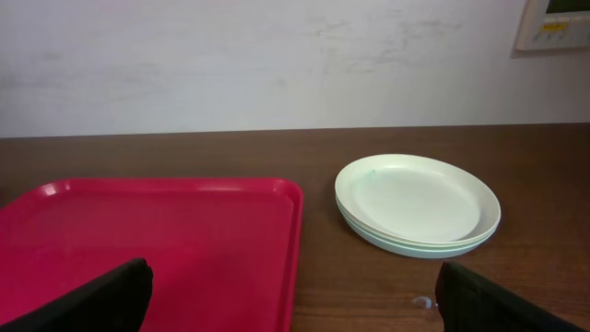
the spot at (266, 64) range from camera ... 0.56 meters
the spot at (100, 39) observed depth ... 0.56 meters
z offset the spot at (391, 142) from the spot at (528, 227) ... 0.21 meters
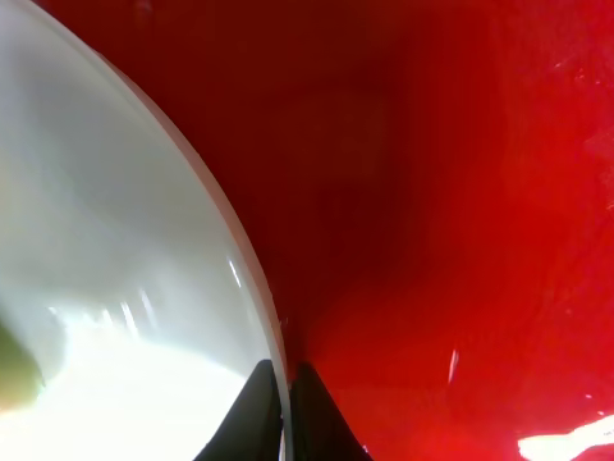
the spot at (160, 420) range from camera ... 0.12 meters
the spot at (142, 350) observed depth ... 0.11 meters
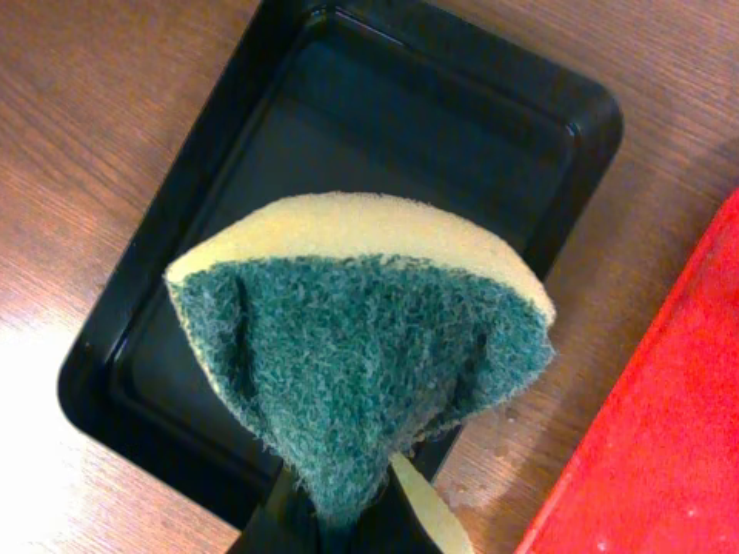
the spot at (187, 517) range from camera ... 0.28 meters
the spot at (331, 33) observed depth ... 0.29 meters
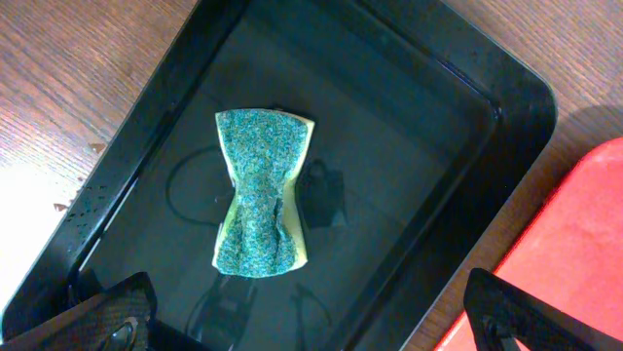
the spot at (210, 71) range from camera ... 0.19 meters
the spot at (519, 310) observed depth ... 0.07 meters
